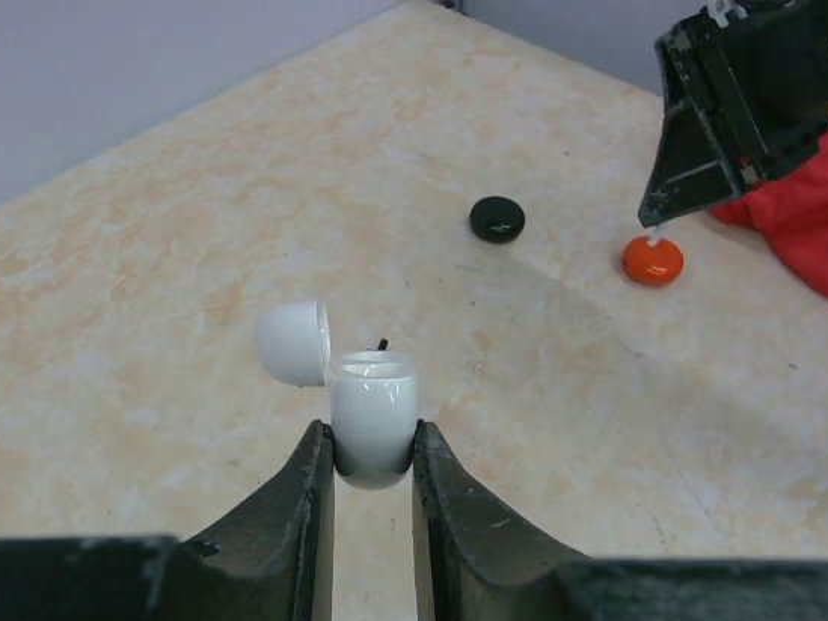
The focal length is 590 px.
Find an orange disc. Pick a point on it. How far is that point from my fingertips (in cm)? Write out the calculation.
Where the fingertips would meet: pixel (377, 438), depth: about 14.9 cm
Orange disc: pixel (656, 264), depth: about 48.3 cm
Ahead = object depth - fingertip depth = 48.3 - 14.9 = 33.4 cm
Right of the fingertips: about 23.2 cm
Down from the fingertips: about -10.0 cm
Distance = sqrt(ahead^2 + right^2 + down^2) = sqrt(33.4^2 + 23.2^2 + (-10.0)^2) = 41.9 cm
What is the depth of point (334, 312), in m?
0.47
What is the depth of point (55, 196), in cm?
55.2
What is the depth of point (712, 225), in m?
0.54
